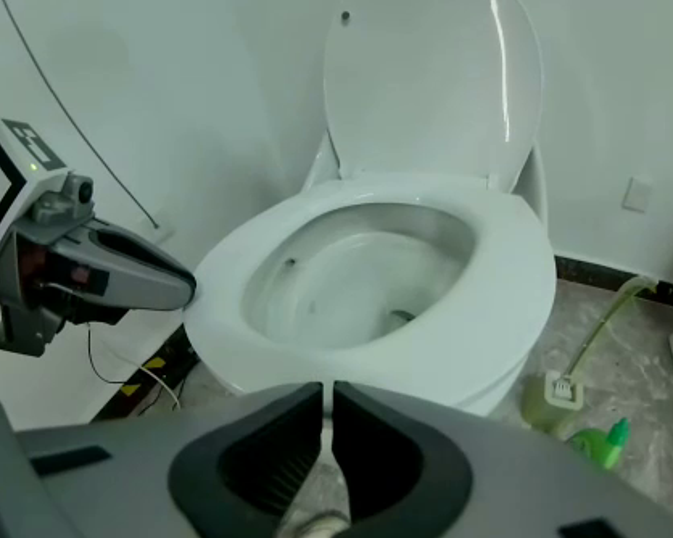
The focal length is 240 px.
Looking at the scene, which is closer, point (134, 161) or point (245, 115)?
point (134, 161)

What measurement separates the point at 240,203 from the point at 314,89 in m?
0.487

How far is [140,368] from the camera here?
0.565 m

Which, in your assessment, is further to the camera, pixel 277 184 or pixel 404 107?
pixel 277 184

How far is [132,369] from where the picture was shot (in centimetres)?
54.7

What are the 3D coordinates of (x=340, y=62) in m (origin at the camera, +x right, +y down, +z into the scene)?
(0.009, -0.380, 0.366)

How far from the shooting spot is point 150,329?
61.3 centimetres

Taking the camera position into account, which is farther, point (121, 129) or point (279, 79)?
point (279, 79)

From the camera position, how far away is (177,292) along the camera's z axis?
15.5 cm

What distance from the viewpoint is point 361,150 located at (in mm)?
439

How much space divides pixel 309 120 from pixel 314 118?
0.022 meters

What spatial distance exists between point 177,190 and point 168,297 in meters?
0.682

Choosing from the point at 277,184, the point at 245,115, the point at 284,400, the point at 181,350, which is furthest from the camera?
the point at 277,184

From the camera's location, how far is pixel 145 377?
1.885 ft

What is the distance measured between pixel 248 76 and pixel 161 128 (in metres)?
0.396

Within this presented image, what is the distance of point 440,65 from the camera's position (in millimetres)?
301

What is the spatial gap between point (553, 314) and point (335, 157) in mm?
779

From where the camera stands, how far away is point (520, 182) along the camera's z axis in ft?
1.031

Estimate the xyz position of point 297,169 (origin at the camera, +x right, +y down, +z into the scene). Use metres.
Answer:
(-0.162, -0.408, 0.952)

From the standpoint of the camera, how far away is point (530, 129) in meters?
0.267

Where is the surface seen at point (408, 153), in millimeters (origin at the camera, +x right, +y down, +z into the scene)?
(129, -206, 403)

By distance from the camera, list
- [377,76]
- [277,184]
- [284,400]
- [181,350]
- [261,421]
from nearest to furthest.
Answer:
1. [261,421]
2. [284,400]
3. [377,76]
4. [181,350]
5. [277,184]

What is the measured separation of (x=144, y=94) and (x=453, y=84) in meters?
0.765
